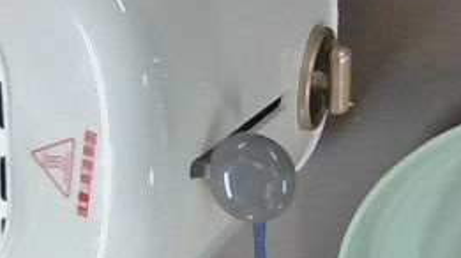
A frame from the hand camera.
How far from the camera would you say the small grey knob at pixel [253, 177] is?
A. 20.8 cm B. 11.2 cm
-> A
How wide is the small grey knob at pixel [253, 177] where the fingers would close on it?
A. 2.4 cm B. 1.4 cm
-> A
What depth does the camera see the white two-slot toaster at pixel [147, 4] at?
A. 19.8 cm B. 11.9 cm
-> A
